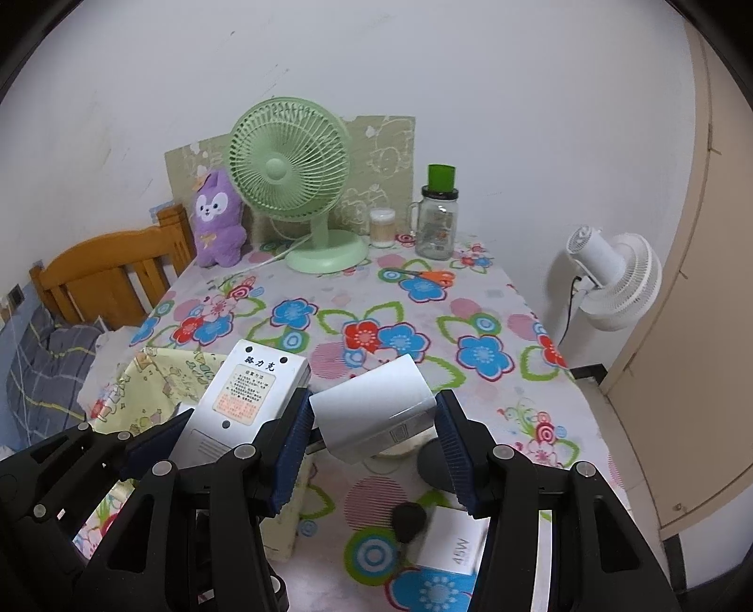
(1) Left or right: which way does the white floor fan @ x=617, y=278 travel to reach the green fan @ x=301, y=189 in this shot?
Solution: left
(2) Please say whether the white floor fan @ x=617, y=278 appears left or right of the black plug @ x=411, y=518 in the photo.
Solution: right
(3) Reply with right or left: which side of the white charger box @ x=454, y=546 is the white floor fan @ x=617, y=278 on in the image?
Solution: right
